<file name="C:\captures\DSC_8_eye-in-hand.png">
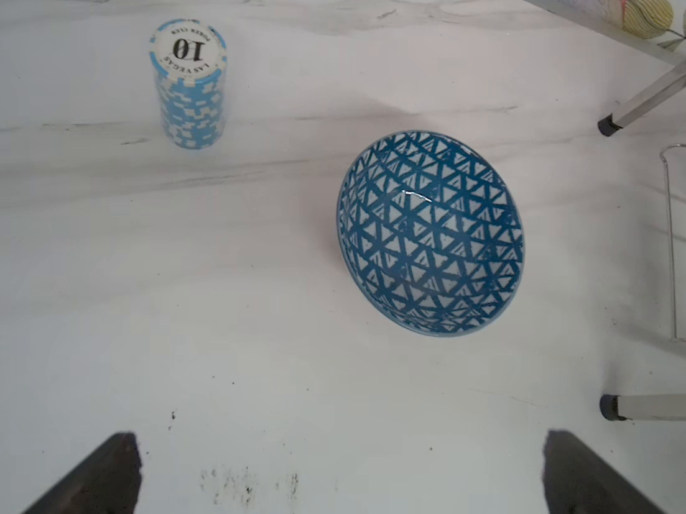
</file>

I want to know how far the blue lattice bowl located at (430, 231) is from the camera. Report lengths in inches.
Around 11.5 inches.
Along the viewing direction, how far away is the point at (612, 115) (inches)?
Around 14.4 inches.
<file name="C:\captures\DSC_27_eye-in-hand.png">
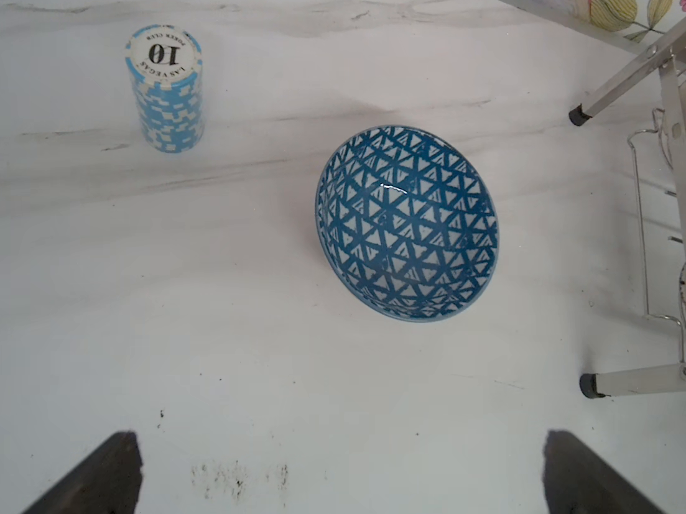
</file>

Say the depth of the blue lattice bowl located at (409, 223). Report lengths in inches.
Around 11.8 inches.
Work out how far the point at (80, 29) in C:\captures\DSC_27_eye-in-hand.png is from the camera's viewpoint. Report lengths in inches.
Around 11.2 inches.
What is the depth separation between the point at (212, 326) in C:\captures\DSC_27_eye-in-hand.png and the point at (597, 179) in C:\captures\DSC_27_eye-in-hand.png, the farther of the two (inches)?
Around 4.6 inches.
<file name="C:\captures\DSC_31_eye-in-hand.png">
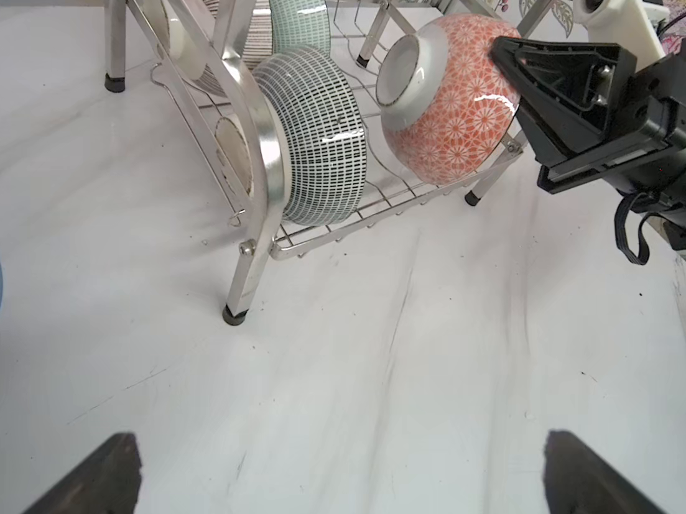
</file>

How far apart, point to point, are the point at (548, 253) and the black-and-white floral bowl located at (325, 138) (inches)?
Around 14.4 inches.
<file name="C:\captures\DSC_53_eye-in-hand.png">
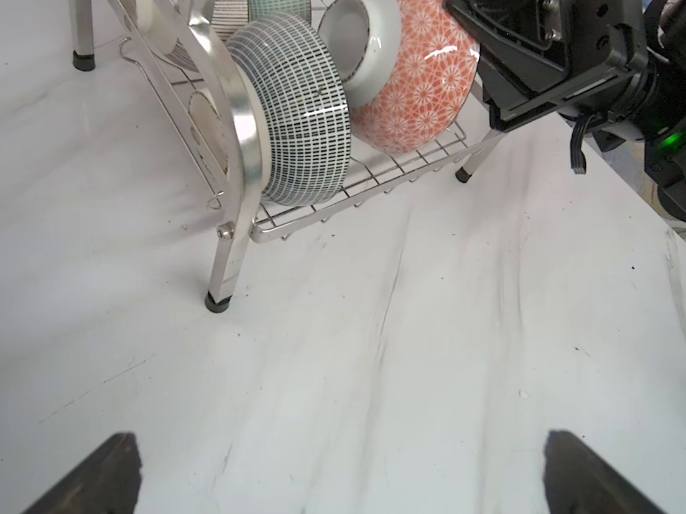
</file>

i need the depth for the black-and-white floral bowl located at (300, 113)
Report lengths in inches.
Around 8.3 inches.
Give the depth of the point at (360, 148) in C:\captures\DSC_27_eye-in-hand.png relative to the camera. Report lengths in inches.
Around 10.3 inches.
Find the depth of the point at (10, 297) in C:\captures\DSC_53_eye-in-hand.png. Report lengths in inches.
Around 9.5 inches.
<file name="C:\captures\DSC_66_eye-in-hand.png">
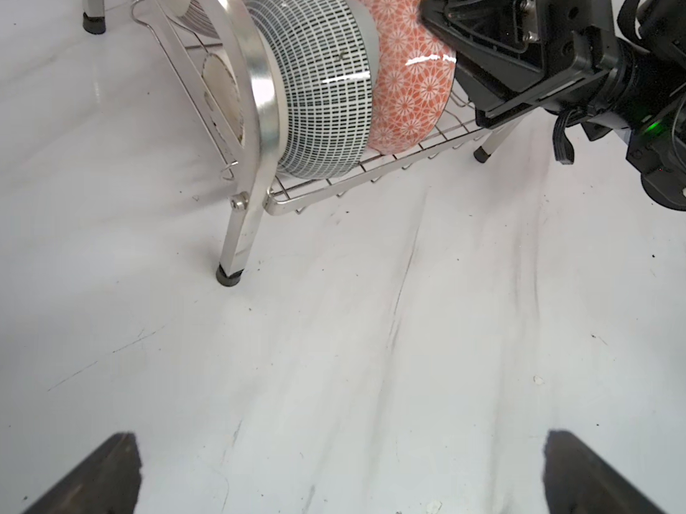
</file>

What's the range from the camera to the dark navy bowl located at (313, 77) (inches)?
Around 7.8 inches.
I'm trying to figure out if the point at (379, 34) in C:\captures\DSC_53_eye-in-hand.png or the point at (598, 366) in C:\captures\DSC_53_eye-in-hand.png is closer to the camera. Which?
The point at (379, 34) in C:\captures\DSC_53_eye-in-hand.png.
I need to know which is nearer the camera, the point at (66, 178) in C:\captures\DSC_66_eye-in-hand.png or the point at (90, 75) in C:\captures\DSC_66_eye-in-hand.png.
The point at (66, 178) in C:\captures\DSC_66_eye-in-hand.png.
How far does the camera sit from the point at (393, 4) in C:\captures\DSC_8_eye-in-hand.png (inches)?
Around 13.8 inches.
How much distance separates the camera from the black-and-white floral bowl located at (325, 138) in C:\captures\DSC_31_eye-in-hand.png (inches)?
Around 9.0 inches.
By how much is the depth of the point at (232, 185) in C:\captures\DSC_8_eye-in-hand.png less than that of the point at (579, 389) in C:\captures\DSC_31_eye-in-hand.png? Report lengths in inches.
4.9 inches.
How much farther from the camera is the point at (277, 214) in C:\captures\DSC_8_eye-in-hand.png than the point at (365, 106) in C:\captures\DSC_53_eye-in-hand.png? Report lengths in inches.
1.6 inches.
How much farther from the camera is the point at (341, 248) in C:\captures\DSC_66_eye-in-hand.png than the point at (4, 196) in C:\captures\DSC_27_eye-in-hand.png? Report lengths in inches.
3.1 inches.
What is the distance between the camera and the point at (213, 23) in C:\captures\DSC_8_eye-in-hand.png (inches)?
Around 11.9 inches.
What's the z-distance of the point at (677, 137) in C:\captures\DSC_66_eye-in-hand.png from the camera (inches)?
Around 10.5 inches.
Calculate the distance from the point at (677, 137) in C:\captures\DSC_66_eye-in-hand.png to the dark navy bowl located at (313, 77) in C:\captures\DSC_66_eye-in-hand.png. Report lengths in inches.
Around 9.6 inches.
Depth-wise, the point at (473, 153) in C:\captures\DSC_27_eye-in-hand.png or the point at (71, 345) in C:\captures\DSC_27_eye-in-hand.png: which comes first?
The point at (71, 345) in C:\captures\DSC_27_eye-in-hand.png.
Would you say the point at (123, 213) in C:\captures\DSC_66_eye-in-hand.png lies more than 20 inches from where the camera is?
No.
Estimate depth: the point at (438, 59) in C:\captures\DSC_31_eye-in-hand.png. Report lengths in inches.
Around 9.9 inches.
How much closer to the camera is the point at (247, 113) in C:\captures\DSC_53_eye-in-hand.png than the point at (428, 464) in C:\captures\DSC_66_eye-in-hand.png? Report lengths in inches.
3.8 inches.
